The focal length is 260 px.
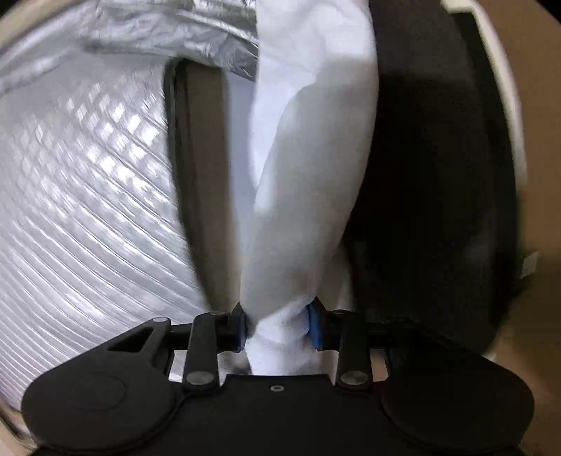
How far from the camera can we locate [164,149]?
0.524 metres

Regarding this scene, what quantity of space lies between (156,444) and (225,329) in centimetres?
6.0

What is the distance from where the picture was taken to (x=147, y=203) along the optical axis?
555 mm

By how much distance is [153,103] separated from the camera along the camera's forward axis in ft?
1.594

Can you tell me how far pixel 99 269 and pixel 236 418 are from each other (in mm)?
724

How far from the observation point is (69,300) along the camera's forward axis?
0.597 metres

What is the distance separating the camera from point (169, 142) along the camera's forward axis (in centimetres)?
52.5

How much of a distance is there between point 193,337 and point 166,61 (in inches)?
26.07

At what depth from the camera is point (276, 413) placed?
0.157 feet

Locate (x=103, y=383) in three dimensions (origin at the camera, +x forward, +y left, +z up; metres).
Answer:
(0.047, 0.042, -0.034)

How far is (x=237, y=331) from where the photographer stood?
0.314 ft

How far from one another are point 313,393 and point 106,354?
0.057m

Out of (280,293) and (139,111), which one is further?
(139,111)

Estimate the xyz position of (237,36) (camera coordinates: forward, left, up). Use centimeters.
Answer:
(59.5, 11.8, 59.4)

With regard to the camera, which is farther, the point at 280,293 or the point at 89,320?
the point at 89,320

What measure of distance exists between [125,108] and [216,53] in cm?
34.5

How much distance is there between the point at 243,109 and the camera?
74.4cm

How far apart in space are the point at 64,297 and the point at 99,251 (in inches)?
8.97

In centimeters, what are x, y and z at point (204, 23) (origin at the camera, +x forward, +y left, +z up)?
(56.7, 22.0, 64.8)

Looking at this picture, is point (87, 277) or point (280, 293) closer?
point (280, 293)

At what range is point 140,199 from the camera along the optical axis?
1.796 feet
